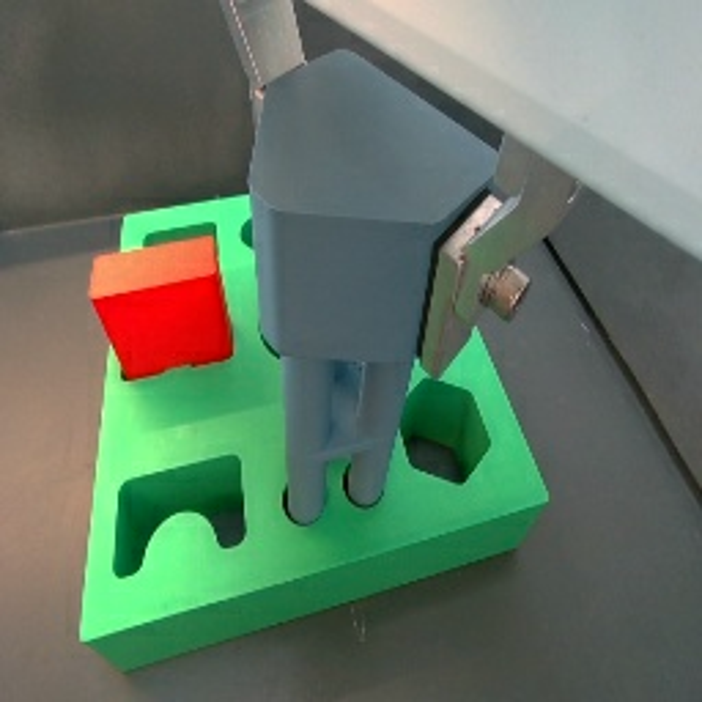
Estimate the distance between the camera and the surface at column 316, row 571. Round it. around 20 cm
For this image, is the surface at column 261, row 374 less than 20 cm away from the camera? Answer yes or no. no
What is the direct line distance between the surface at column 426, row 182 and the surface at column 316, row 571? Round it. around 15 cm
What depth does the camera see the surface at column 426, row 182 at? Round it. around 11 cm
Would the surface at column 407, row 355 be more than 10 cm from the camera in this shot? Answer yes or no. yes
